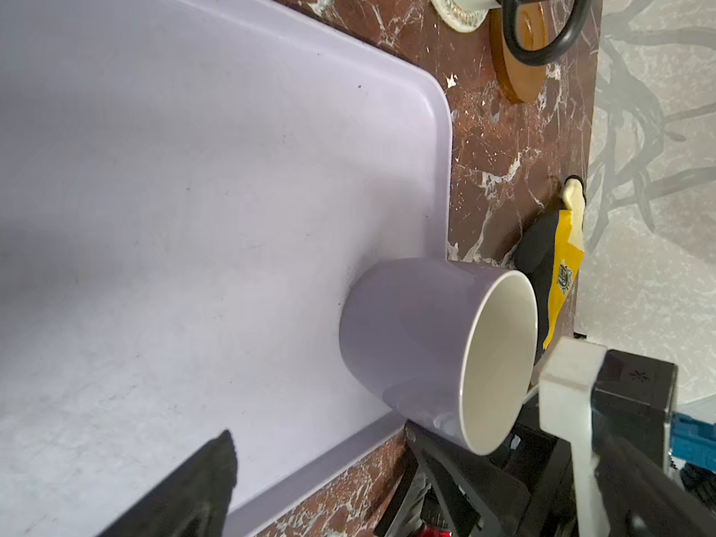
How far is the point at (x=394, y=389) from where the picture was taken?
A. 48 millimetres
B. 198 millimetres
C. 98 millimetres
B
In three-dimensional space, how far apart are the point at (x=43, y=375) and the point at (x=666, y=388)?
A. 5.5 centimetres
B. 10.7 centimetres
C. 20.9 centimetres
C
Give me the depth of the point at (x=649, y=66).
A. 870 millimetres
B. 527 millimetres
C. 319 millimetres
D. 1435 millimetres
B
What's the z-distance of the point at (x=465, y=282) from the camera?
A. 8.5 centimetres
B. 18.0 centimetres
B
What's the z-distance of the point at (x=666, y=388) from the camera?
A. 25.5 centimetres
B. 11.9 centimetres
B
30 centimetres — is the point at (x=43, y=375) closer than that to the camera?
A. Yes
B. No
A
